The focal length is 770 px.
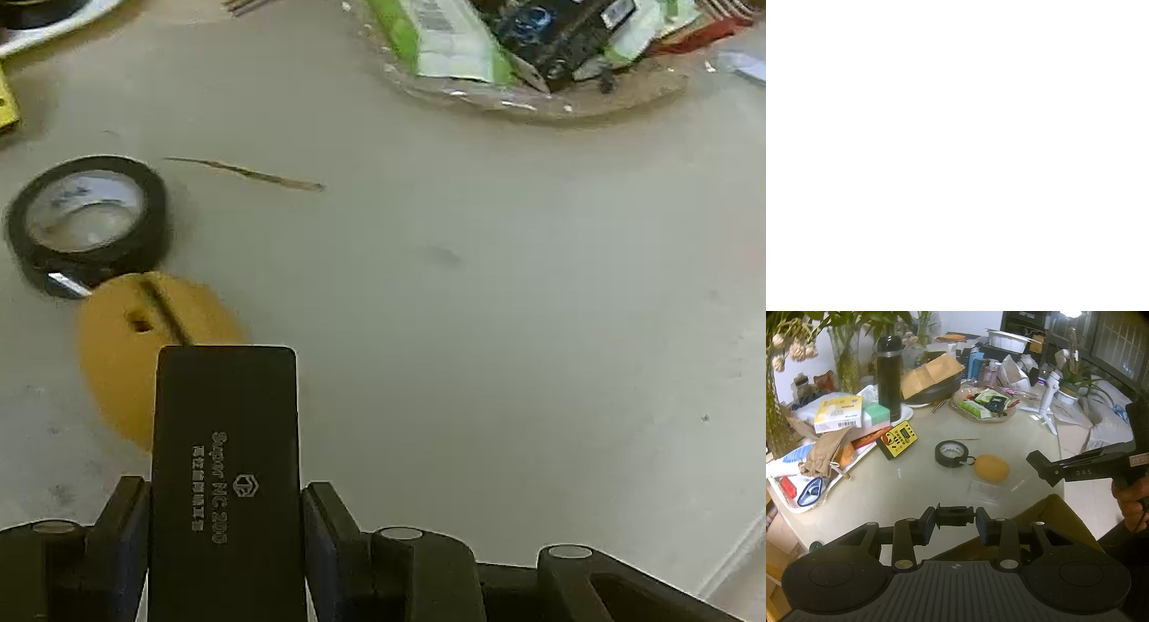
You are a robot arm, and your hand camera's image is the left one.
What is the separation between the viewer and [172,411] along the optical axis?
0.15m

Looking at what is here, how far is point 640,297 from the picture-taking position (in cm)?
32.5

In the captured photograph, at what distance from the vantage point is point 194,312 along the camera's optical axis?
9.95 inches

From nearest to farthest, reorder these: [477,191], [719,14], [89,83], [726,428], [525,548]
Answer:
1. [525,548]
2. [726,428]
3. [477,191]
4. [89,83]
5. [719,14]

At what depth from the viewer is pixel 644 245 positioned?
1.135ft

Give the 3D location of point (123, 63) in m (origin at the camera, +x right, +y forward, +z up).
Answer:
(-0.147, 0.418, 0.146)

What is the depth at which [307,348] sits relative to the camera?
0.971ft

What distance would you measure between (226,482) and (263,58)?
0.34m

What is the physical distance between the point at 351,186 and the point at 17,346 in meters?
0.17

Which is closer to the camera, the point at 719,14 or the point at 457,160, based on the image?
the point at 457,160

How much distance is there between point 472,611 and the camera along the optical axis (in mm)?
79

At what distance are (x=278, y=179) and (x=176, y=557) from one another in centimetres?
24.7

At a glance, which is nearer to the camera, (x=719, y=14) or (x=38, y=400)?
(x=38, y=400)

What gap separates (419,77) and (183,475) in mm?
295

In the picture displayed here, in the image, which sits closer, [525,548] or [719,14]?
[525,548]

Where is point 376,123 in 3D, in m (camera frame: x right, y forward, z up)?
(-0.002, 0.388, 0.095)

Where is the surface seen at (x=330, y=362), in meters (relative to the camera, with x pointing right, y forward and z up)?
(-0.020, 0.293, -0.020)

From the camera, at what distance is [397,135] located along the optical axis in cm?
38.4

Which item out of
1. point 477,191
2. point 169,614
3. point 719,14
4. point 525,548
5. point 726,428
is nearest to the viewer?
point 169,614

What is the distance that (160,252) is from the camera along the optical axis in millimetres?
315

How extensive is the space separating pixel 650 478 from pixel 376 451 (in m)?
0.10

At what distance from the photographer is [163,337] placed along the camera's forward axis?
0.24 meters

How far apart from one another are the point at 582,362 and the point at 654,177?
130 millimetres
